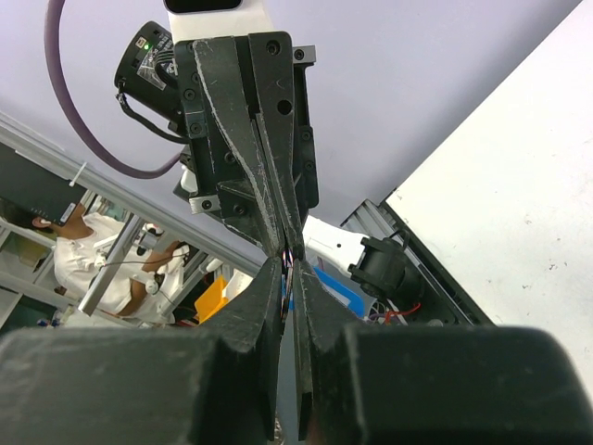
Could you tell me how far apart the spot at (488, 77) and the spot at (86, 260) really are?
(1) 144 centimetres
(2) 207 centimetres
Answer:
(1) 144 centimetres
Which has the lower depth value, the spot at (410, 213) or the spot at (528, 356)?
(1) the spot at (528, 356)
(2) the spot at (410, 213)
Answer:
(1) the spot at (528, 356)
Depth-wise, the spot at (86, 260) or the spot at (116, 65): which comes first?
(1) the spot at (116, 65)
(2) the spot at (86, 260)
Answer:
(1) the spot at (116, 65)
Which is the more distant of the spot at (40, 343) and the spot at (488, 77)?
(1) the spot at (488, 77)
(2) the spot at (40, 343)
Answer:
(1) the spot at (488, 77)
depth of the spot at (69, 271)
(1) 137 centimetres
(2) 79 centimetres
Answer:
(1) 137 centimetres
The spot at (528, 356) to the spot at (69, 271), how far?
(1) 161 centimetres
(2) 115 centimetres
(3) 82 centimetres
Answer:
(1) 161 centimetres
how far apart the spot at (40, 343) and the spot at (116, 65)
(1) 69 centimetres
(2) 131 centimetres
(3) 477 centimetres
(4) 250 centimetres
Answer:
(1) 69 centimetres
